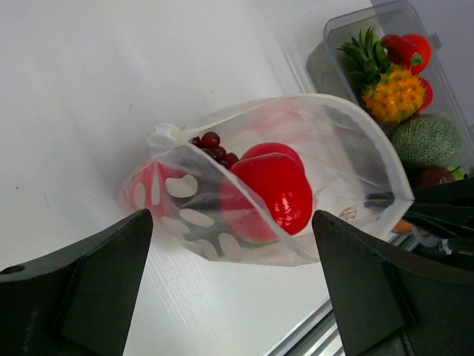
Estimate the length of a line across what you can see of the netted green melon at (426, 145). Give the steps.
Actual span ≈ 9.9 cm
Opposite edges: (425, 114), (427, 167)
Span in the image = sqrt((427 - 425)^2 + (167 - 114)^2) = 53 px
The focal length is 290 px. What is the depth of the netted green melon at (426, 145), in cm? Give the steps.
Distance from the camera = focal length * actual span / span in the image = 290 * 9.9 / 53 = 54.2 cm
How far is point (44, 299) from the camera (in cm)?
6.5
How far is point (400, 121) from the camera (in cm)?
55.5
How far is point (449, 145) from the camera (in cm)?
50.8
